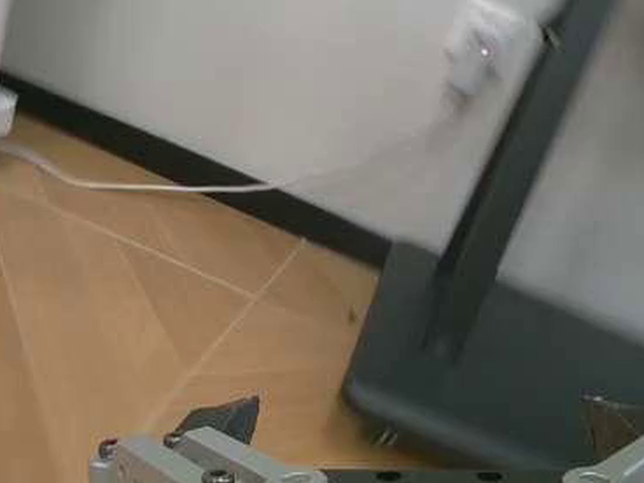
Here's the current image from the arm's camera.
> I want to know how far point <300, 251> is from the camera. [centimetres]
105.3 cm
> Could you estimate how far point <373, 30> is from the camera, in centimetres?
96.7 cm
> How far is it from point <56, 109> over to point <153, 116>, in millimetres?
159 mm
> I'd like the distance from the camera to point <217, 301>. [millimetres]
852 mm
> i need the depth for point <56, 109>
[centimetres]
112.7 cm
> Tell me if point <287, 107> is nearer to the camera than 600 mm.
no
